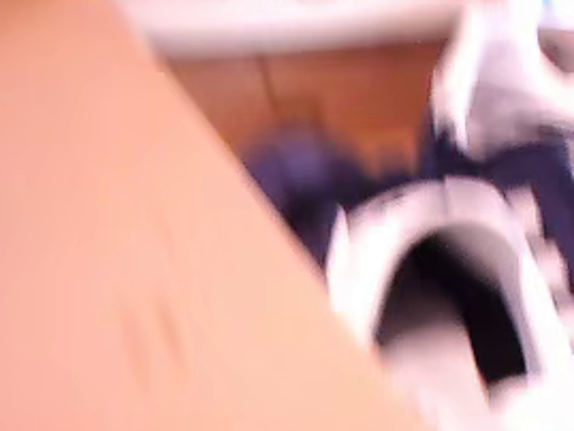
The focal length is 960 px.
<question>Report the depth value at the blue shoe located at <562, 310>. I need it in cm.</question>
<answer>The depth is 30.9 centimetres.</answer>
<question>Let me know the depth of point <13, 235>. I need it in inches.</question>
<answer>Somewhere near 12.3 inches.</answer>
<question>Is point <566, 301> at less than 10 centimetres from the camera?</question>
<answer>no</answer>
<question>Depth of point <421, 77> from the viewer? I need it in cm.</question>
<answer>Somewhere near 52.8 centimetres.</answer>
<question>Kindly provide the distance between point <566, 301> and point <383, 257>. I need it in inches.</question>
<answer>It comes to 2.8 inches.</answer>
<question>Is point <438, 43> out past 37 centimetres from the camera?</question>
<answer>yes</answer>
